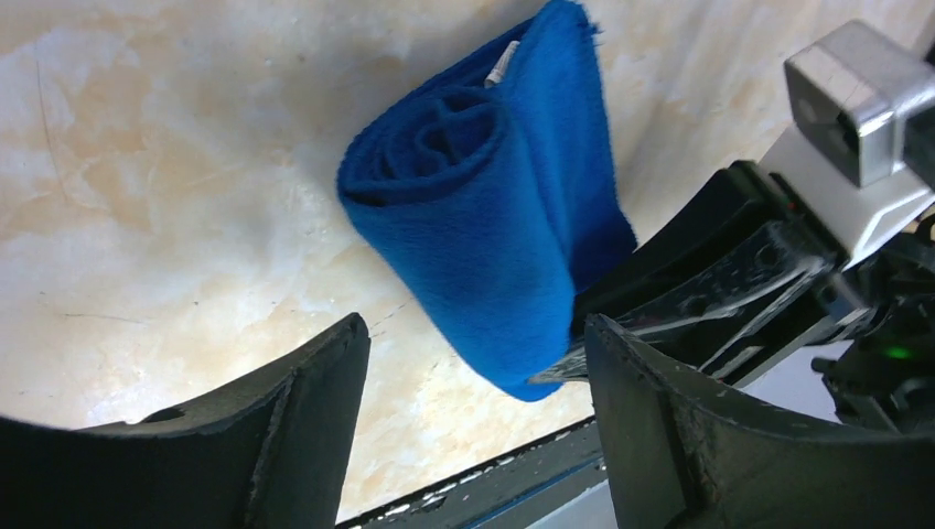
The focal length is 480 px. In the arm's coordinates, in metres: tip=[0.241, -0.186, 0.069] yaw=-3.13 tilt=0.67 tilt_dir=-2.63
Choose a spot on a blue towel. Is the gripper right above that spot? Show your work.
Blue towel: at (479, 193)
Where the gripper would land: (437, 291)
Gap right in the picture ≈ 0.010 m
Gap up in the picture ≈ 0.037 m
Picture right, in the arm's axes = (cos(yaw), sin(yaw)) = (cos(-3.13), sin(-3.13)) = (-1.000, -0.012)
Picture up, in the arm's axes = (-sin(yaw), cos(yaw)) = (0.012, -1.000)
Move = gap right * picture right + gap up * picture up = 0.010 * (-1.000, -0.012) + 0.037 * (0.012, -1.000) = (-0.010, -0.037) m
New position = tip + move = (0.241, -0.186) + (-0.010, -0.037) = (0.231, -0.223) m
Length of the move = sqrt((-0.010)^2 + (-0.037)^2) = 0.038 m
Lined up (within 0.02 m)? 0.038 >= 0.02, so no
